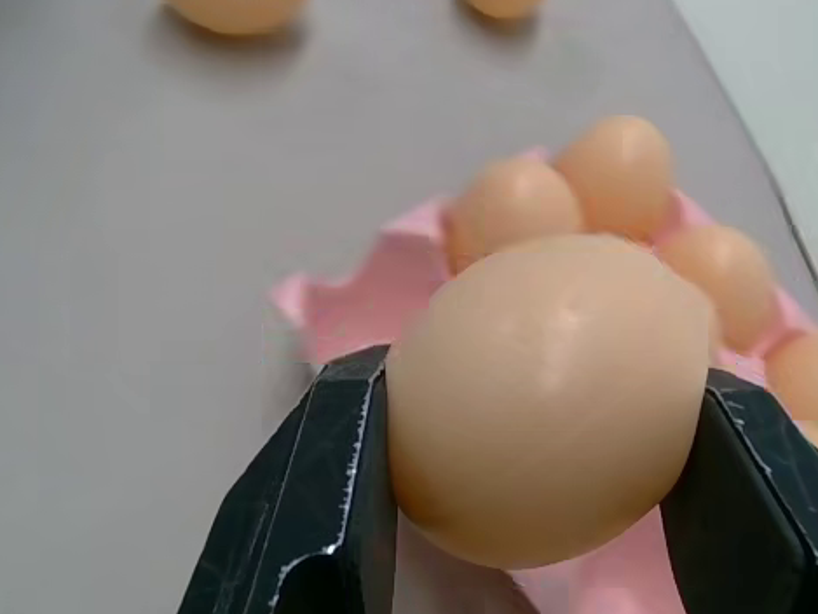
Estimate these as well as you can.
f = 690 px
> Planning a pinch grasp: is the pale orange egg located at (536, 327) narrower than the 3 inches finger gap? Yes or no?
yes
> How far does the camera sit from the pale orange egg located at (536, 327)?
around 3.1 inches
